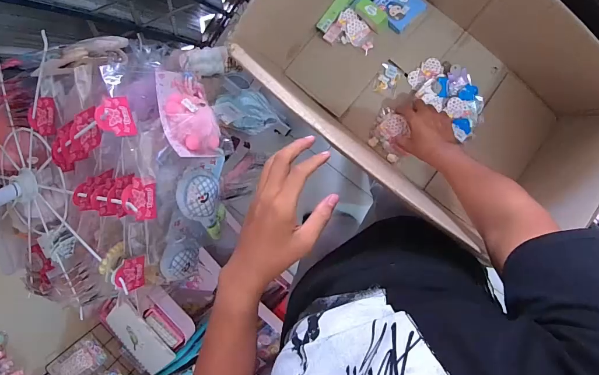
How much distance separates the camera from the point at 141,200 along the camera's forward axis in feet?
1.217

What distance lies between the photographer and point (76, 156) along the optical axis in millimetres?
367

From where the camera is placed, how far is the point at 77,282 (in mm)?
410

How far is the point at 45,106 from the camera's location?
36.0cm

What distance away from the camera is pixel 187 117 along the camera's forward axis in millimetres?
406

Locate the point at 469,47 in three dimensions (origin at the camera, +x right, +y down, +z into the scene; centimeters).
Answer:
(35.4, -29.0, 65.2)

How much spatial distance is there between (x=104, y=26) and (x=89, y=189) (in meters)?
0.671

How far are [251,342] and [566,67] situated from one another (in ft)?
2.048

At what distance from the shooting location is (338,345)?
306 mm

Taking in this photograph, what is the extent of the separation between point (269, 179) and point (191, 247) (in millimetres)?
169

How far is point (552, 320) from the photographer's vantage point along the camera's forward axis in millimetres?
182

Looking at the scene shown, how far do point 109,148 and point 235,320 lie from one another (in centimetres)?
23.7

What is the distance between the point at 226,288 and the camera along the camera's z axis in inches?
15.40

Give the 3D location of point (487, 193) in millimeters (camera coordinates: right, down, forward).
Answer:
(239, 11, 415)

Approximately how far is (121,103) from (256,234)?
0.206 metres

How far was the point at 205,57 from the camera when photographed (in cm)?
60.1

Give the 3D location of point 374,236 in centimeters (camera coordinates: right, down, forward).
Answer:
(14.9, 10.0, 71.1)
